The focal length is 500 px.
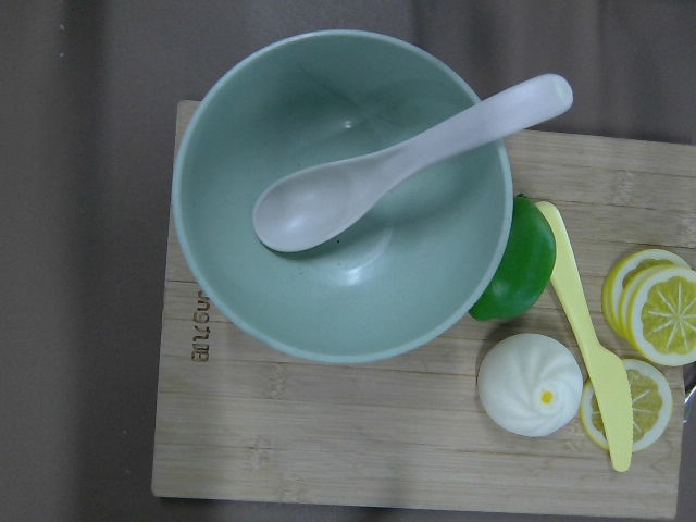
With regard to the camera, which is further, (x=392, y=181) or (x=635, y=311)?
(x=635, y=311)

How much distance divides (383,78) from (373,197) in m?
0.053

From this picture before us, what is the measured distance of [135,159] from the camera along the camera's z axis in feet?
1.018

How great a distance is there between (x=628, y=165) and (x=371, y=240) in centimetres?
18.0

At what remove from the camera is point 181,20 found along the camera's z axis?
31.2 centimetres

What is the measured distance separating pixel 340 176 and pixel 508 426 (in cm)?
17.4

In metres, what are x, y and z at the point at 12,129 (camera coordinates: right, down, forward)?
(-0.206, -0.079, 0.307)

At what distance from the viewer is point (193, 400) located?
30.0cm

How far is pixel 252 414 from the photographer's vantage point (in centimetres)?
30.2

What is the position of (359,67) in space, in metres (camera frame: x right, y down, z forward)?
(0.004, -0.084, 0.220)

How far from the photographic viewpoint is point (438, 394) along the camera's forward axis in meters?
0.308

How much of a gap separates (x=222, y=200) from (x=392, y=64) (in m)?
0.095

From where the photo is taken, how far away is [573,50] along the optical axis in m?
0.321

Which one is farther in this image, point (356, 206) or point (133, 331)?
point (133, 331)

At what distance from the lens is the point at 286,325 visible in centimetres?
20.9

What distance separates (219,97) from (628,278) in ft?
0.842

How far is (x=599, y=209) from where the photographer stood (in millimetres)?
313

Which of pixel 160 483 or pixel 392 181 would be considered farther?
pixel 160 483

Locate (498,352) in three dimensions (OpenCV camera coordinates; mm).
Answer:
(87, 55, 293)

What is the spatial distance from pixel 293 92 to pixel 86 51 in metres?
0.167

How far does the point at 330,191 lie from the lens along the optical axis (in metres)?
0.237
